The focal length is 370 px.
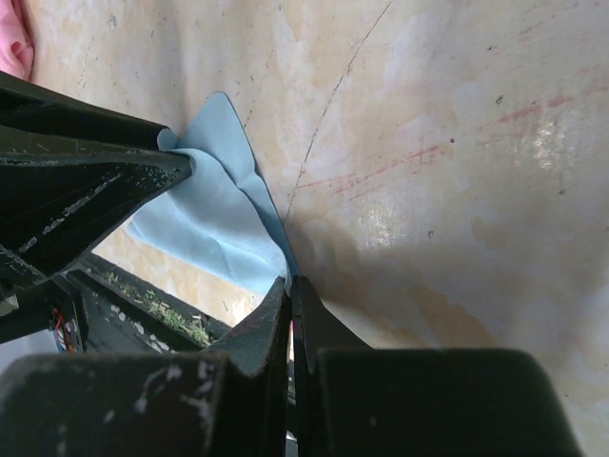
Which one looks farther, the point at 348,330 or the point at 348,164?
the point at 348,164

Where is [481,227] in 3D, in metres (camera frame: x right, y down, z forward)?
(0.048, -0.001, 0.100)

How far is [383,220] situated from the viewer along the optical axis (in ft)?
0.395

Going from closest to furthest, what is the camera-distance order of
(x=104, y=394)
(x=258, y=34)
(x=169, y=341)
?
1. (x=104, y=394)
2. (x=258, y=34)
3. (x=169, y=341)

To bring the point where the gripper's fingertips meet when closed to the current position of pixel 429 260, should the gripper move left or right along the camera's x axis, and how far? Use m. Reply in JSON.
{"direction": "right", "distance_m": 0.041}

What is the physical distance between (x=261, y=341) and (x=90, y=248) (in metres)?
0.121

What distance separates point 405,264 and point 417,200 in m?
0.021

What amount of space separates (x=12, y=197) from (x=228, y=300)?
10.1cm

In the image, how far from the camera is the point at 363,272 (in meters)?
0.130

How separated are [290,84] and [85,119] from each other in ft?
0.295

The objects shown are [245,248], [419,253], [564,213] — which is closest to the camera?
[564,213]

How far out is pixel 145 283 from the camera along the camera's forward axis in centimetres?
30.7

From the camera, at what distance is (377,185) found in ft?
0.391

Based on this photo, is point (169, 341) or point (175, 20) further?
point (169, 341)

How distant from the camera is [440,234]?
0.108m

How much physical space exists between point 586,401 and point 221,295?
15.6 cm

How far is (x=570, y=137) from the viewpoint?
3.26 inches

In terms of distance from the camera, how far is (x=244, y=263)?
17.0 centimetres

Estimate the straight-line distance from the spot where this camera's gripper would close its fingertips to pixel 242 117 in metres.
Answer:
0.072

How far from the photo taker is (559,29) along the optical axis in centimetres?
8.0

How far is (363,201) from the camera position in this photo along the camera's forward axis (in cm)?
12.4

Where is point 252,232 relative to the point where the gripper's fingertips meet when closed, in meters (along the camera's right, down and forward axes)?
(-0.018, -0.020, 0.010)

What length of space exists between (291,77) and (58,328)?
0.429 meters

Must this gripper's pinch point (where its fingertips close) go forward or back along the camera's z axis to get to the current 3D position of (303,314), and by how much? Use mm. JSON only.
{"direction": "back", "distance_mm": 48}

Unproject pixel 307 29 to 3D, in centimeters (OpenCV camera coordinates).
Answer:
(0.1, -6.8, 12.5)

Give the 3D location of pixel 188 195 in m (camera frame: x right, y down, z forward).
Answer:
(-0.058, -0.018, 0.188)

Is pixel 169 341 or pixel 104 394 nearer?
pixel 104 394
